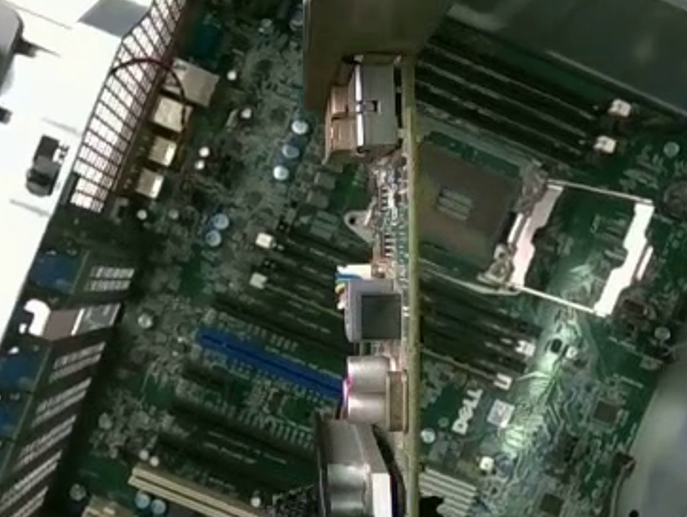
> Pick the farther one: the gpu near (404, 332) or the point at (245, 338).
My answer is the point at (245, 338).
> delta depth the point at (31, 61) vs the point at (8, 463)? (in m)
Looks like 0.127 metres.
> the point at (407, 317) vs the point at (256, 194), which is further away
It's the point at (256, 194).
> Tell me the distance between the point at (485, 118) and the point at (614, 199). (in m)
Somewhere around 0.083 metres.
> I want to know how far the point at (614, 199) is from the camera. (in m)
That's 0.413 metres.
> Please verify whether the lens is less than 0.21 metres from the motherboard near (226, 275).
No
